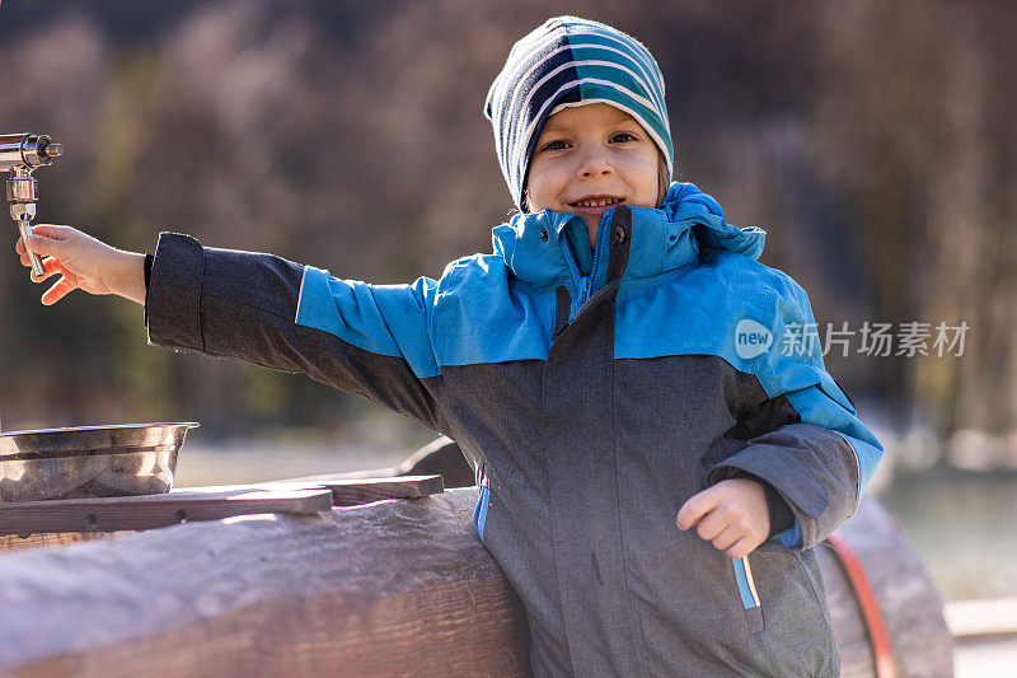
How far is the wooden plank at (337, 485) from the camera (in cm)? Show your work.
Endpoints: (182, 490), (443, 476)
Actual size ≈ 20.1 cm
Apparent size = √((443 − 182)² + (490 − 476)²) = 261 px
Focal length ≈ 5620 px
Distance = focal length × actual size / apparent size = 5620 × 20.1 / 261 = 432.8 cm
